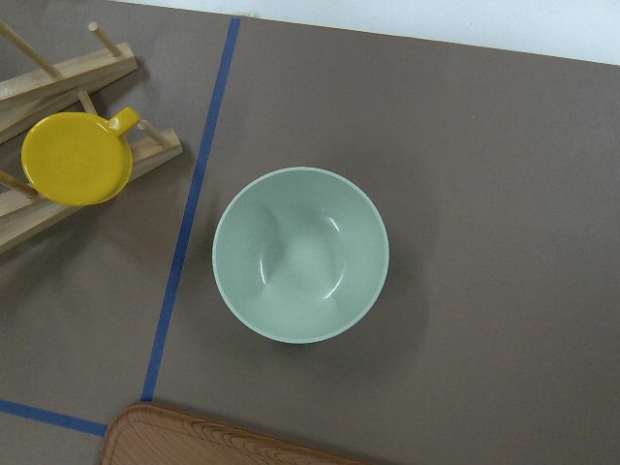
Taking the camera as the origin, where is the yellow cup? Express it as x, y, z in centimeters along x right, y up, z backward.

(-16.6, 5.7, -31.9)

